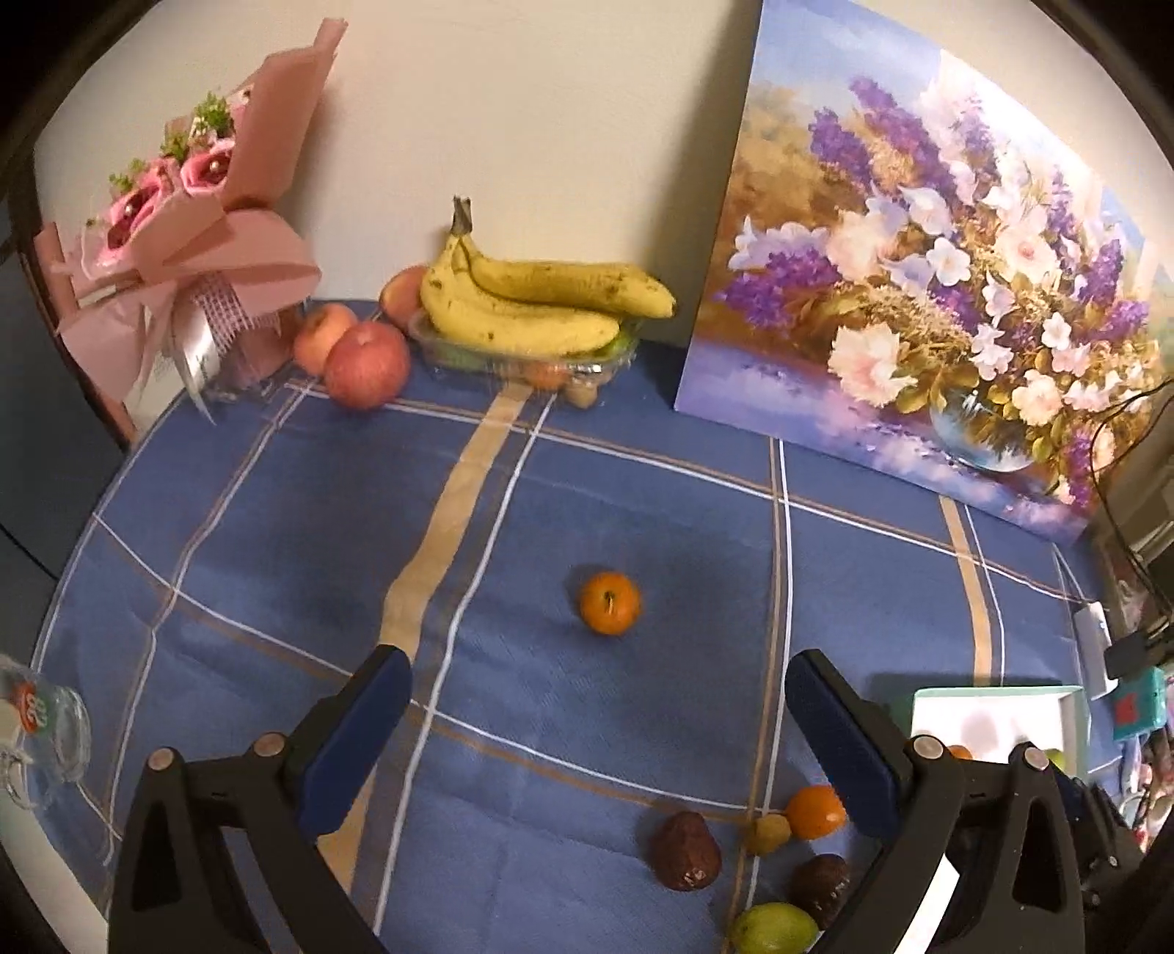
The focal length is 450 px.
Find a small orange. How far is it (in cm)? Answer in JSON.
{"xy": [609, 601], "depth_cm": 24.6}
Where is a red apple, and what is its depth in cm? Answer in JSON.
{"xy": [368, 362], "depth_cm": 30.8}
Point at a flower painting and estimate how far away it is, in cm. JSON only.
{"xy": [935, 303], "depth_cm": 24.8}
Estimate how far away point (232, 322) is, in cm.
23.2
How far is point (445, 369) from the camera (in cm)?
36.7
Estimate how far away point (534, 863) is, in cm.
18.2
